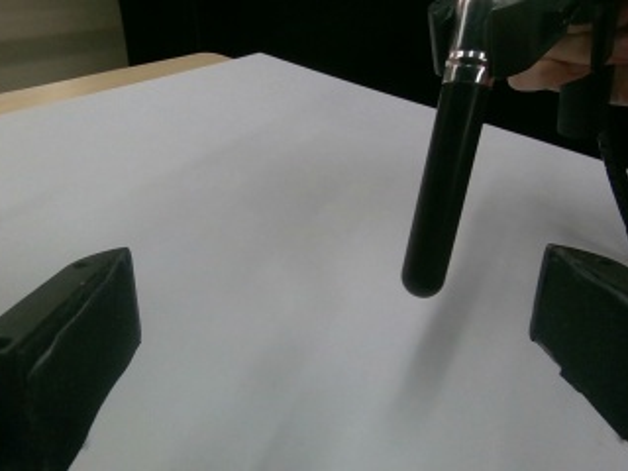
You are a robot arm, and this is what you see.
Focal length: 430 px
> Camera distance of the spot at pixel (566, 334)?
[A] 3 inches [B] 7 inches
A
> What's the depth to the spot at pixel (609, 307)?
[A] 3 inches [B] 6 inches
A
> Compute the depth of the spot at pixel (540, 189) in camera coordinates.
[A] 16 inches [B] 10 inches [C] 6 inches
A
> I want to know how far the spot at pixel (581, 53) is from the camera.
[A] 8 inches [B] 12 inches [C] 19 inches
A
